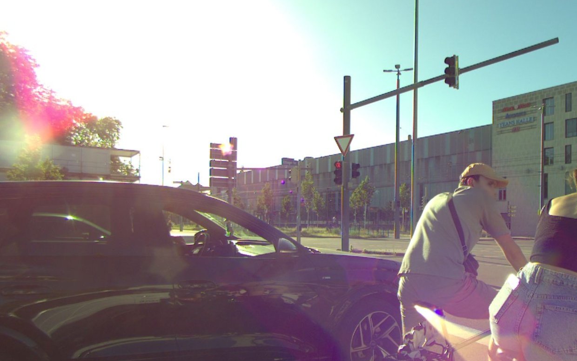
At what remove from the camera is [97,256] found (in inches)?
116

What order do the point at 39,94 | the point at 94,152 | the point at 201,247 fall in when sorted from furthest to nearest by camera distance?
the point at 39,94 > the point at 94,152 > the point at 201,247

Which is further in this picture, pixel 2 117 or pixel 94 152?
pixel 2 117

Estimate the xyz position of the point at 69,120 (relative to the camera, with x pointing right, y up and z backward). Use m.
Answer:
(-29.82, 7.67, -66.04)

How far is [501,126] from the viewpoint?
2785 inches

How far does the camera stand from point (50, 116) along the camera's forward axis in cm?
5497

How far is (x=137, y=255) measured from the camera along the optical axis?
3.01 m

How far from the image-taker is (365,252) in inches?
181

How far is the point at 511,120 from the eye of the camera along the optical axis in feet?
227

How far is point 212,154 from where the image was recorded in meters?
33.3

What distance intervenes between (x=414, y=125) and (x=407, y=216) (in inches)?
703

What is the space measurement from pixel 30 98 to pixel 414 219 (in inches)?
2456

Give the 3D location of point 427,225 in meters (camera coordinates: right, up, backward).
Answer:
(0.78, -0.24, -2.49)

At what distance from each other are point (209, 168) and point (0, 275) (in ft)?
101

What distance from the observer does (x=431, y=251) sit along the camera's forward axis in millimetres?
2387

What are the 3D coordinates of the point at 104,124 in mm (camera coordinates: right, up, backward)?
(-25483, 7330, -67080)

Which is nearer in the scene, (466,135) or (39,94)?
(39,94)

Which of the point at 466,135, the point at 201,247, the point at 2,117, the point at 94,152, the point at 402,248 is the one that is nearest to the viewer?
the point at 402,248

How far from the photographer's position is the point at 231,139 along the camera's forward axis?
111 ft

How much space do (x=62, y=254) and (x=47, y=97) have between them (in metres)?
56.6

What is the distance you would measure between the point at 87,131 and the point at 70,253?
68474mm

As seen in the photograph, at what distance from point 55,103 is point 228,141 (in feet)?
104

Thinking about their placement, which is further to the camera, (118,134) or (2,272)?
(118,134)
